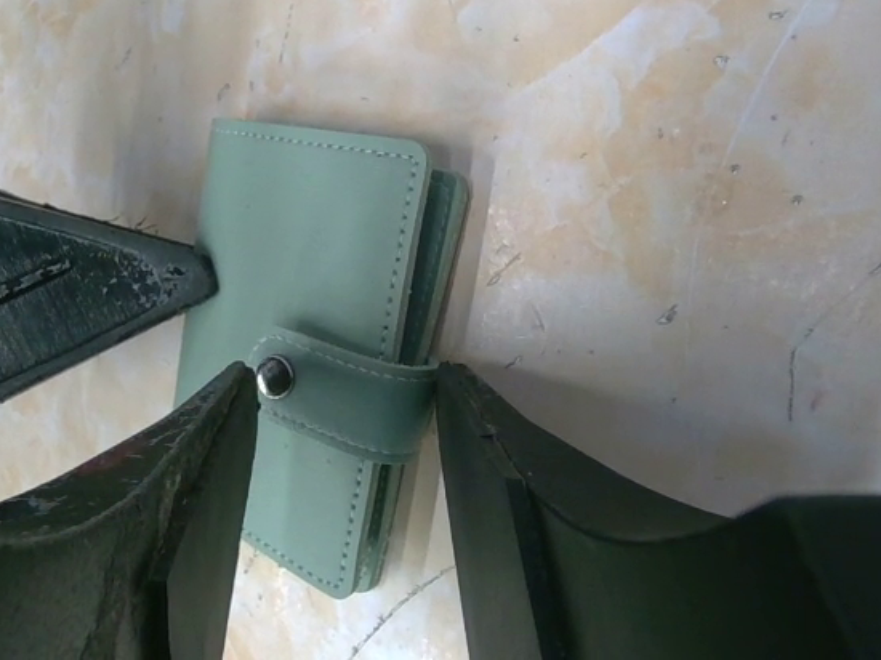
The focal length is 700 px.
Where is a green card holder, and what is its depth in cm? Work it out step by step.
Position in the image: (327, 212)
Edges: (281, 564), (344, 133)
Span in the image = sqrt((344 - 281)^2 + (564 - 133)^2) = 436 px
Physical span: about 10.3 cm
Depth = focal length * physical span / span in the image = 700 * 10.3 / 436 = 16.5 cm
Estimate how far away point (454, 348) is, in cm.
15.4
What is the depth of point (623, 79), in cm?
12.8
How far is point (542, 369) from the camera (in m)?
0.140
